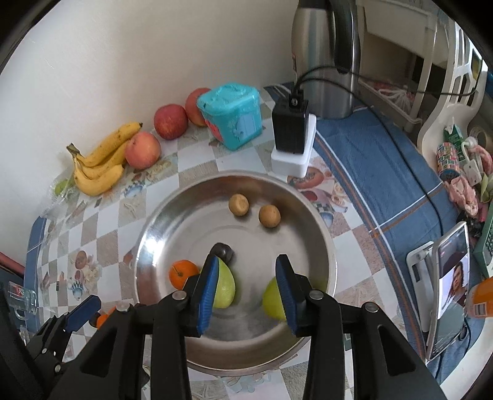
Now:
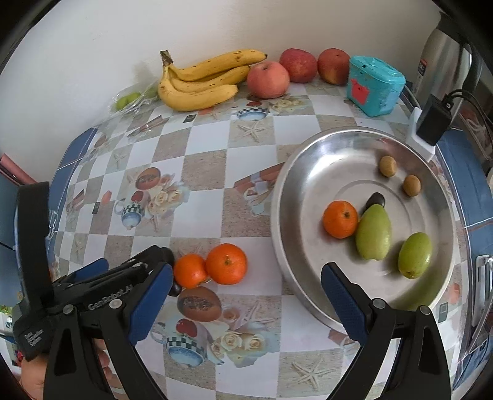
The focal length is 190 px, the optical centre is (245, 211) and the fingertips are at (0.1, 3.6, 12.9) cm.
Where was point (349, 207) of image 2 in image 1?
[186, 264]
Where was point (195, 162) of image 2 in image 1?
[102, 244]
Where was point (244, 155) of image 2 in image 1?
[127, 232]
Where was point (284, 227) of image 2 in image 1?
[142, 291]
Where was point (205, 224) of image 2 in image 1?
[113, 291]
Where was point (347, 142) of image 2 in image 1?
[193, 197]
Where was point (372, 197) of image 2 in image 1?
[213, 248]
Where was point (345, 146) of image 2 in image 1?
[192, 201]
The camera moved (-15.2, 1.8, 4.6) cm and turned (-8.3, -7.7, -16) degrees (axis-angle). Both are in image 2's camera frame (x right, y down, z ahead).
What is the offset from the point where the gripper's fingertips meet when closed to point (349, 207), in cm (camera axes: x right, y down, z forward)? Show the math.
Same point in image 1: (186, 264)
Lens distortion: too large to triangulate
Depth by eye ≈ 16.3 cm
Right of the camera ≈ 10.0 cm
Down from the camera ≈ -0.4 cm
From the fingertips = (right, down, depth) − fingertips = (10.0, -0.4, 16.3) − (0.1, 3.6, 12.9) = (9.9, -4.0, 3.4) cm
Between the fingers? no
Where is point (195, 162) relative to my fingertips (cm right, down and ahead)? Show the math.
Same point in image 1: (102, 244)
Lens distortion: too large to triangulate
Depth by eye ≈ 25.6 cm
Right of the camera ≈ -7.2 cm
Down from the camera ≈ -7.0 cm
From the fingertips = (right, down, depth) − fingertips = (-7.2, -7.0, 25.6) − (0.1, 3.6, 12.9) = (-7.3, -10.6, 12.7) cm
Between the fingers? no
